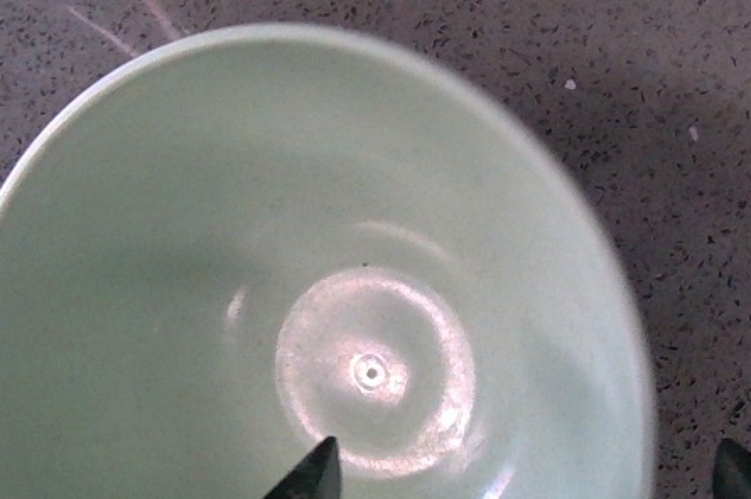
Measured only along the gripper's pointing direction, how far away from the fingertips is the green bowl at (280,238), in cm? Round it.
7 centimetres.
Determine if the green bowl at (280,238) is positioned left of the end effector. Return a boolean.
True
